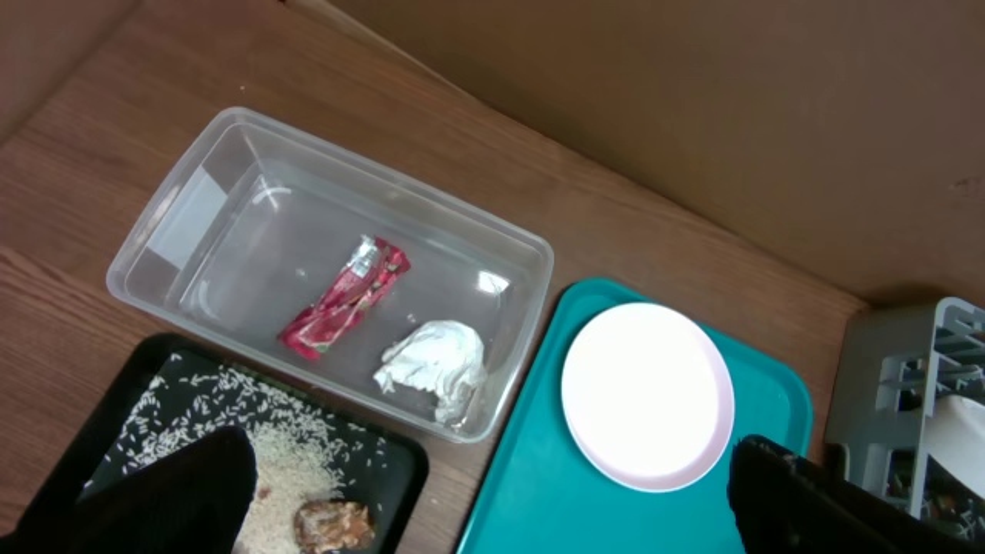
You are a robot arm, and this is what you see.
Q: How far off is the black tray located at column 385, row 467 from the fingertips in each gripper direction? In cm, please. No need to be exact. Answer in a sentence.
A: You'd move 10 cm left, 29 cm down and 27 cm forward.
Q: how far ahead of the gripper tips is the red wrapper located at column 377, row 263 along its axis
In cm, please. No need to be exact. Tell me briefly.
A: Roughly 37 cm.
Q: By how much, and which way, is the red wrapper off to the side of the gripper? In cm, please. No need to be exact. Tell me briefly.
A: Just about 11 cm left.
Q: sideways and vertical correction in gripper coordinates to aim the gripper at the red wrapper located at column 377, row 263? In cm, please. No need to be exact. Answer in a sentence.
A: To center the red wrapper located at column 377, row 263 on the tool axis, the gripper moves 11 cm left and 13 cm down.
